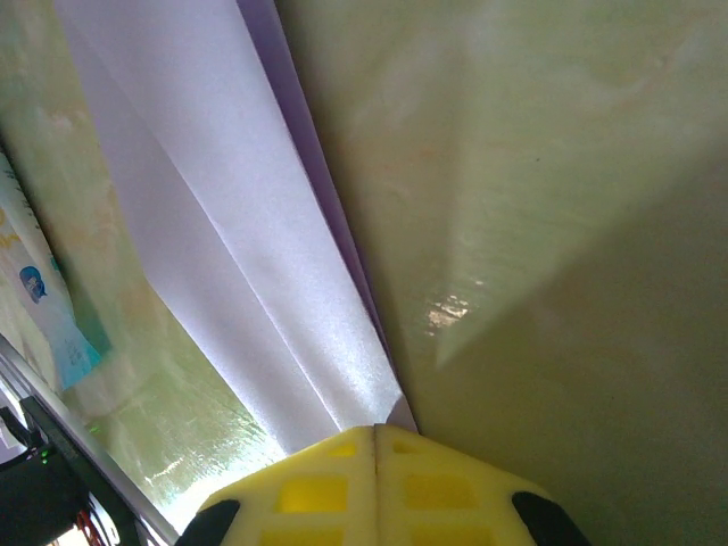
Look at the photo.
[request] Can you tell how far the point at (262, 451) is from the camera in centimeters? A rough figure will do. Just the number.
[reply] 13
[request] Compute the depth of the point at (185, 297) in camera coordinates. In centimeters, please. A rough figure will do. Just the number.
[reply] 13
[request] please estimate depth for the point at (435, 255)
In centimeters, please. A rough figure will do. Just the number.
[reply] 7
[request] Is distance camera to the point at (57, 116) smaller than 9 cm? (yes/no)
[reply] No.
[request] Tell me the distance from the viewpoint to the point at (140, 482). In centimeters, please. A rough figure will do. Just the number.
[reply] 24
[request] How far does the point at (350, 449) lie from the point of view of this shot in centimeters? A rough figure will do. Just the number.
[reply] 8
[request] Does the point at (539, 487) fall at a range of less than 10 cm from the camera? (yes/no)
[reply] Yes.
